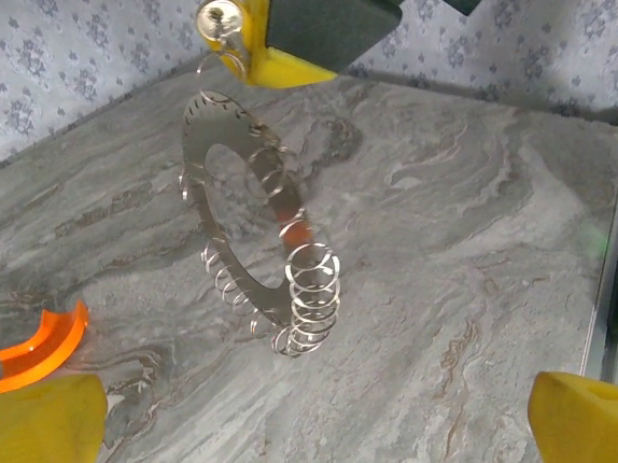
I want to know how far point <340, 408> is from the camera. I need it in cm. 29.7 cm
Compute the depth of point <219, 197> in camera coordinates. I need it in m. 0.487 m
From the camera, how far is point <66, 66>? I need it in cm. 64.3 cm
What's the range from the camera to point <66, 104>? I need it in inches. 26.0 in
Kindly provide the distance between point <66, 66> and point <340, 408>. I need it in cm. 64.6 cm
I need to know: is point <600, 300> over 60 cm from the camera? No
